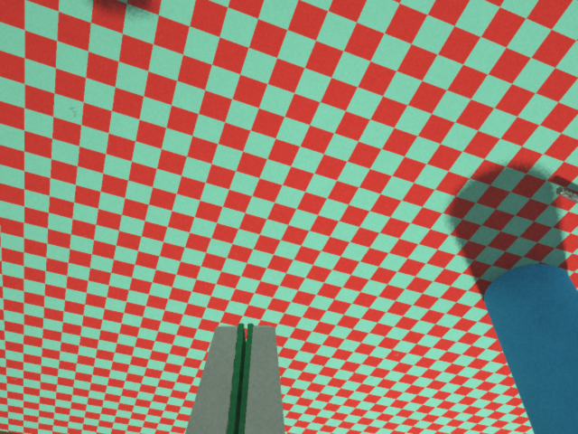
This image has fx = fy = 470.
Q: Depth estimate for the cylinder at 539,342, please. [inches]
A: About 6.7 inches.
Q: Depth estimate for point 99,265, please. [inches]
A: About 7.8 inches.
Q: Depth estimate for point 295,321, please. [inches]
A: About 8.7 inches.
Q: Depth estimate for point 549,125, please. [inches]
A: About 6.0 inches.
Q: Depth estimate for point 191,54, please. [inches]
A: About 5.4 inches.
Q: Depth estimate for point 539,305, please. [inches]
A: About 7.1 inches.
